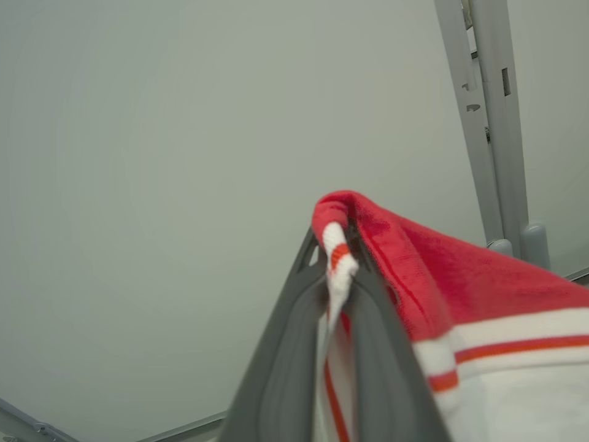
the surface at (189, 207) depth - 17.2 inches
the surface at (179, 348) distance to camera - 23.1 inches
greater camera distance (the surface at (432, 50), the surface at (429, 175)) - the surface at (429, 175)
